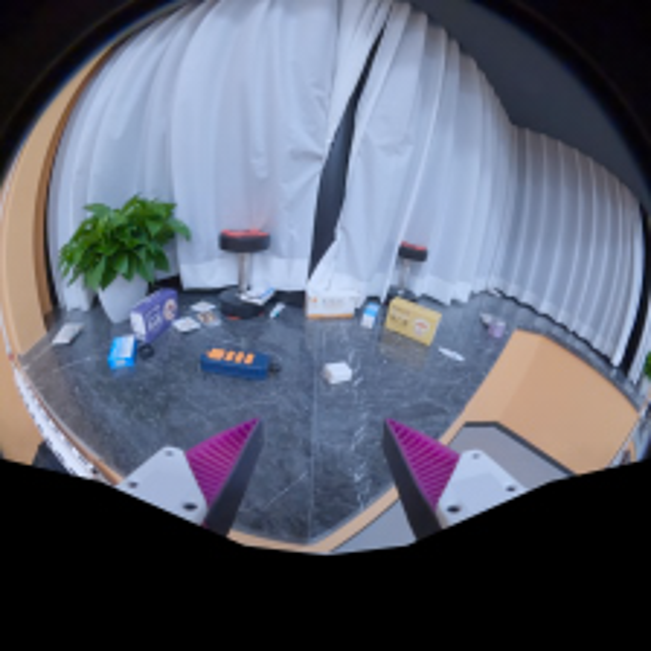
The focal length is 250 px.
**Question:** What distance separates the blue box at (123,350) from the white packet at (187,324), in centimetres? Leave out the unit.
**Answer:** 24.0

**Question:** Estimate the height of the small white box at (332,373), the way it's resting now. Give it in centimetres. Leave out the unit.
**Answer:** 2.6

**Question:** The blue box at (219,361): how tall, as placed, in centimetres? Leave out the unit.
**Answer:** 3.5

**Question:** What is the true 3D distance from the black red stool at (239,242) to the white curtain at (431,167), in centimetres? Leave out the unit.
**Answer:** 81.4

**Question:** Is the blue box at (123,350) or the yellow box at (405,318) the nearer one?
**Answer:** blue box

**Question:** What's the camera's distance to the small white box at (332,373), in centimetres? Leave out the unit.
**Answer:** 56.9

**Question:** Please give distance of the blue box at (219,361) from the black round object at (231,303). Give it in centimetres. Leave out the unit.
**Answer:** 28.6

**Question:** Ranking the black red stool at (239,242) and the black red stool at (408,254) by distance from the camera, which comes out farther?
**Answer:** black red stool at (408,254)

